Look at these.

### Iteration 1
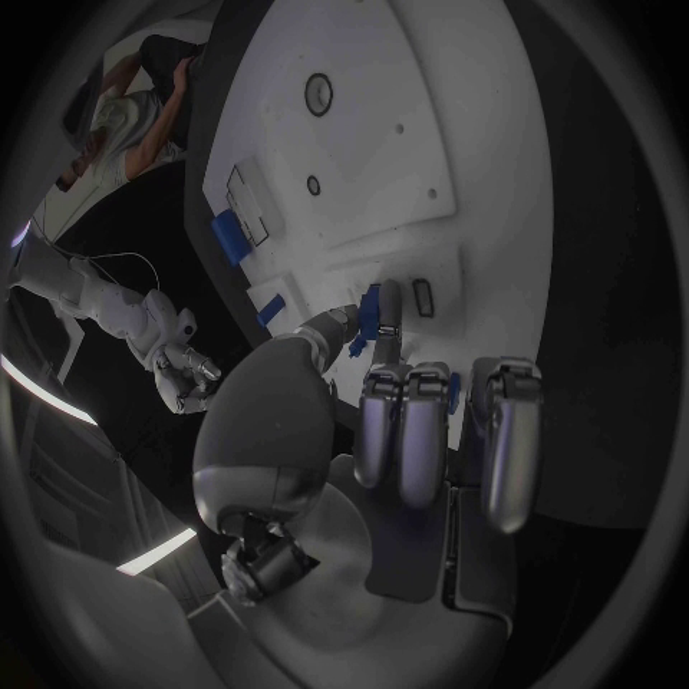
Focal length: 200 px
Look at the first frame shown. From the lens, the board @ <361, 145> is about 8.6 centimetres away.

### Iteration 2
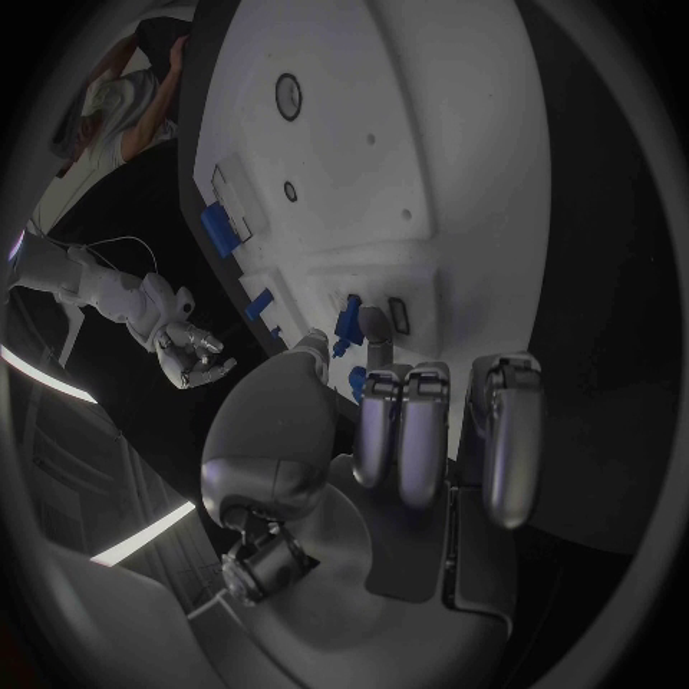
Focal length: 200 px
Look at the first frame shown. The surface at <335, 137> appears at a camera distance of 9.0 centimetres.

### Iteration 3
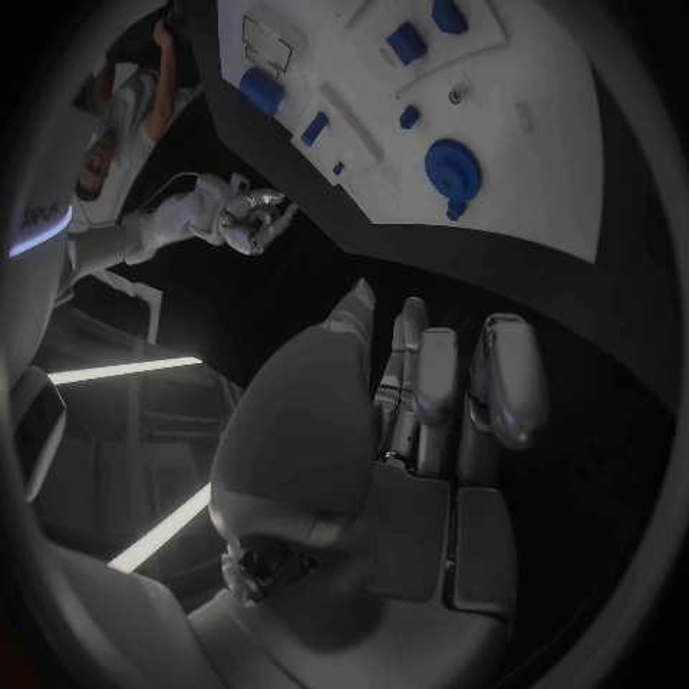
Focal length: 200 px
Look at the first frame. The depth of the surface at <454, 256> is 9.3 centimetres.
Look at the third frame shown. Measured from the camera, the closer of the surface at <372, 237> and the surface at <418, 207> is the surface at <418, 207>.
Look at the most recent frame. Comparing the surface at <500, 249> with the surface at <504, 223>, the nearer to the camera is the surface at <504, 223>.
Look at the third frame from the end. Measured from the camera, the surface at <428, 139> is 6.6 centimetres away.
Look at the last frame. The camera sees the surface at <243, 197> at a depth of 27.3 centimetres.
